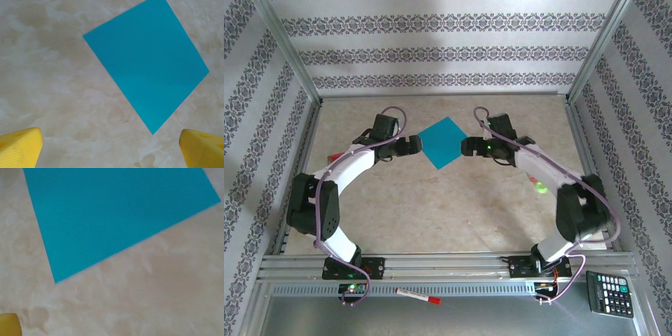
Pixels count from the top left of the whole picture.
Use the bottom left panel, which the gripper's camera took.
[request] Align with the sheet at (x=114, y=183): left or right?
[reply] Left
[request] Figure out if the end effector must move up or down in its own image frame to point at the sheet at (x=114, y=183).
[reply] Up
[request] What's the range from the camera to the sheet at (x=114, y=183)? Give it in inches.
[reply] 10 inches
